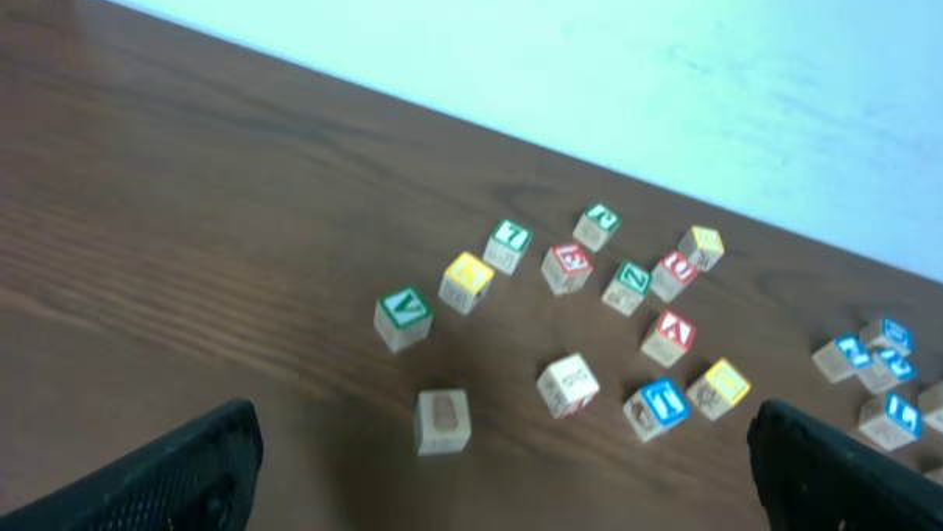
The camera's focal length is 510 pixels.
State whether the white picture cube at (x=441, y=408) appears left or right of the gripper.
Easy: left.

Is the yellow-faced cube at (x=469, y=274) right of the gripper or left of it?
Left, I think.

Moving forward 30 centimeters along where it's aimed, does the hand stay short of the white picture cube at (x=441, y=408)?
No.

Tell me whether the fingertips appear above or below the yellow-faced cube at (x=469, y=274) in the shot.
The fingertips appear below the yellow-faced cube at (x=469, y=274) in the shot.

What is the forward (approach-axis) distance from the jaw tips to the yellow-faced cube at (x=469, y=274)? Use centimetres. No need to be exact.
About 27 centimeters along the axis.

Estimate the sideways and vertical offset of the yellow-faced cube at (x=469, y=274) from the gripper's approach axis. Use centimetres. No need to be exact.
In the gripper's frame, pointing the fingers straight at the yellow-faced cube at (x=469, y=274) calls for a shift of 3 centimeters left and 12 centimeters down.

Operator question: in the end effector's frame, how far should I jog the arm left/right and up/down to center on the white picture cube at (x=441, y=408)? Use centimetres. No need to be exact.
Move the gripper 4 centimeters left and 16 centimeters down.

